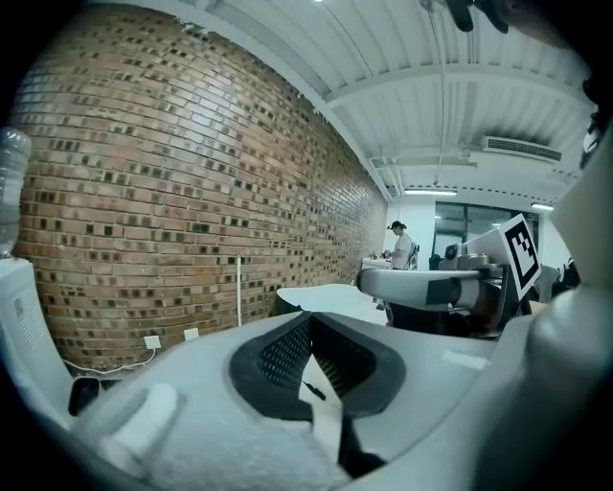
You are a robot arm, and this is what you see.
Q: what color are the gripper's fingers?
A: black
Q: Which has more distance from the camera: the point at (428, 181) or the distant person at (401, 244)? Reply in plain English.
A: Comparing the distant person at (401, 244) with the point at (428, 181), the object at greater depth is the point at (428, 181).
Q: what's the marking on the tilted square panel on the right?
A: a black and white fiducial-style marker
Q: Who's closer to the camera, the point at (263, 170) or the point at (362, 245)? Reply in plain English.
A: Between the point at (362, 245) and the point at (263, 170), the nearer to the camera turns out to be the point at (263, 170).
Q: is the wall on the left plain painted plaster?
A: no, it's brick
